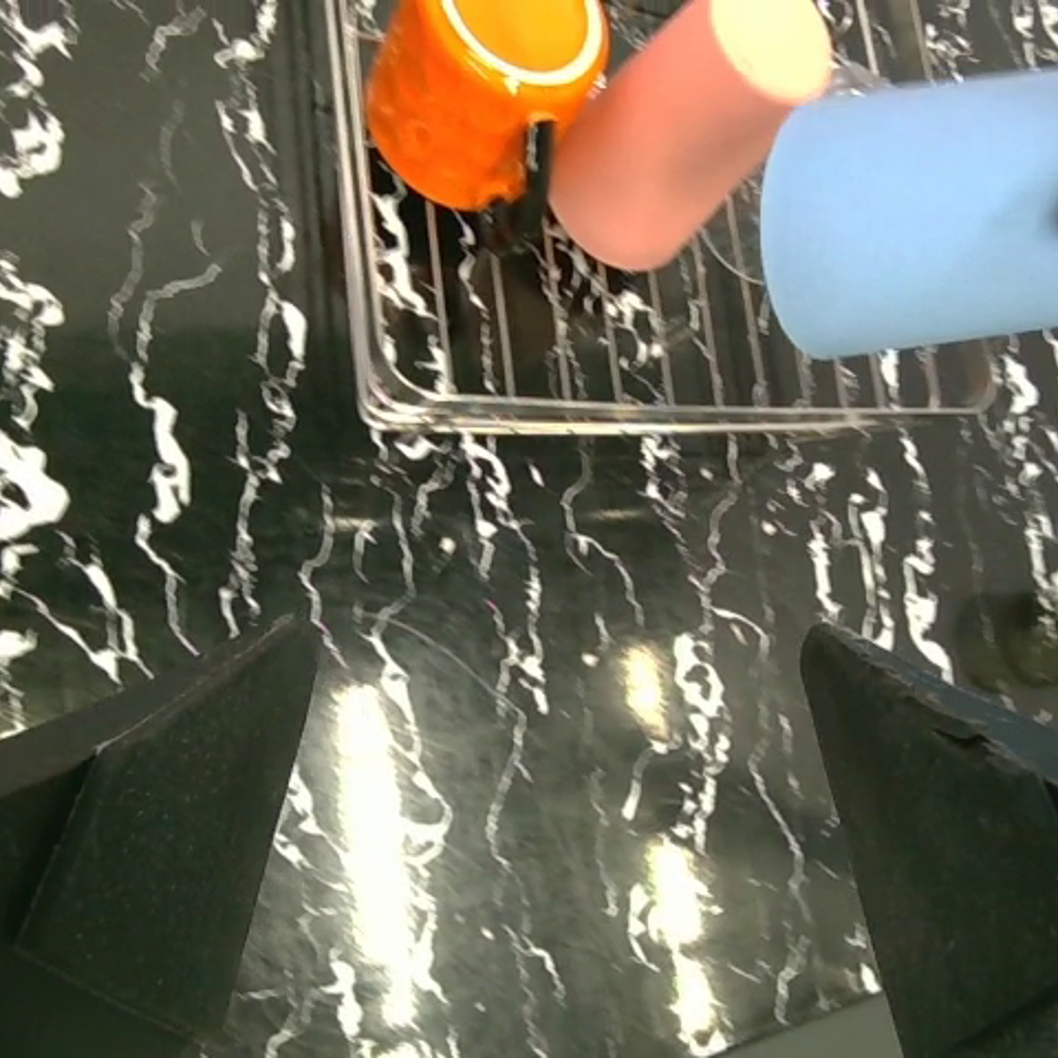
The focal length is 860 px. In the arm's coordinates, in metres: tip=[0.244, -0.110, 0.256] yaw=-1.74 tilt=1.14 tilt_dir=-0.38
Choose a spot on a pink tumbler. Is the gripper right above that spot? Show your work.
Pink tumbler: at (691, 115)
Going straight down, the gripper lands at: (317, 698)
Error right in the image ≈ 0.107 m
Error up in the image ≈ 0.232 m
Image right, in the arm's axes = (cos(yaw), sin(yaw)) = (cos(-1.74), sin(-1.74)) = (-0.168, -0.986)
Image up, in the arm's axes = (-sin(yaw), cos(yaw)) = (0.986, -0.168)
Move = error right × image right + error up × image up = 0.107 × (-0.168, -0.986) + 0.232 × (0.986, -0.168) = (0.211, -0.144) m
New position = tip + move = (0.244, -0.110) + (0.211, -0.144) = (0.455, -0.254) m
Distance to move = √(0.211² + (-0.144)²) = 0.255 m
Lined up (within 0.02 m)? 0.255 ≥ 0.02, so no
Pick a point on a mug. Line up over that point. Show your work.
Mug: at (481, 82)
Going straight down, the gripper lands at: (317, 698)
Error right in the image ≈ 0.024 m
Error up in the image ≈ 0.231 m
Image right, in the arm's axes = (cos(yaw), sin(yaw)) = (cos(-1.74), sin(-1.74)) = (-0.168, -0.986)
Image up, in the arm's axes = (-sin(yaw), cos(yaw)) = (0.986, -0.168)
Move = error right × image right + error up × image up = 0.024 × (-0.168, -0.986) + 0.231 × (0.986, -0.168) = (0.224, -0.062) m
New position = tip + move = (0.244, -0.110) + (0.224, -0.062) = (0.468, -0.172) m
Distance to move = √(0.224² + (-0.062)²) = 0.232 m
Lined up to begin with (within 0.02 m)? 0.232 ≥ 0.02, so no
